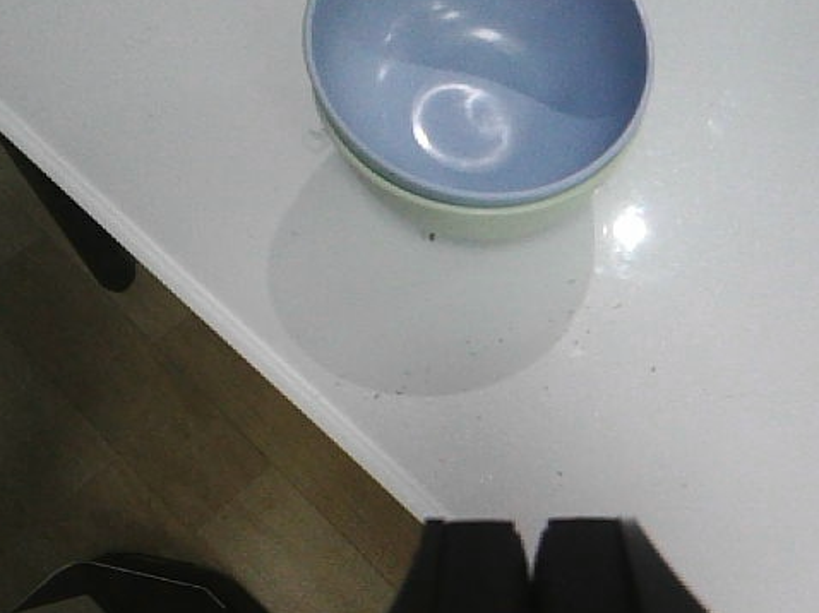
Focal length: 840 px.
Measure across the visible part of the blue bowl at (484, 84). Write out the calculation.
True size ≈ 12.9 cm
Edges: (314, 85), (648, 85)
Size in pixels = 648 − 314 = 334 px
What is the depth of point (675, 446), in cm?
34.6
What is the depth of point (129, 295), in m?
1.201
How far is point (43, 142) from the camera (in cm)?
38.1
